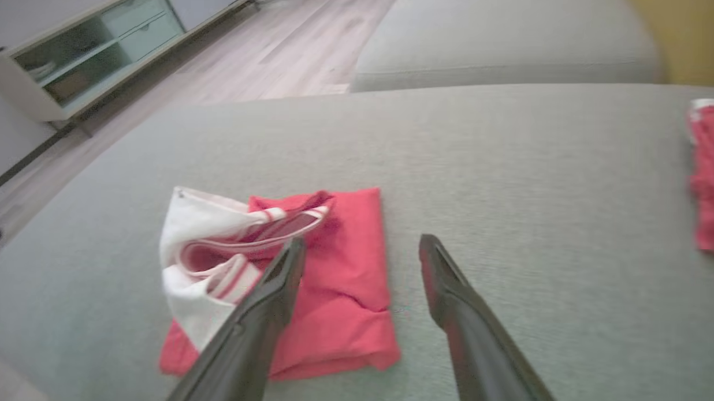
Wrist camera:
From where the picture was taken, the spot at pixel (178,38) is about 203.4 cm away.
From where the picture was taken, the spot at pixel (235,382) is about 5.6 cm away.
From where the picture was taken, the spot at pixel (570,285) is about 19.0 cm away.
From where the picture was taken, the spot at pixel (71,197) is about 45.1 cm away.
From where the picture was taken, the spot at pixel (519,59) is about 48.9 cm away.
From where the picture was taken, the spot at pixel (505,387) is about 5.2 cm away.
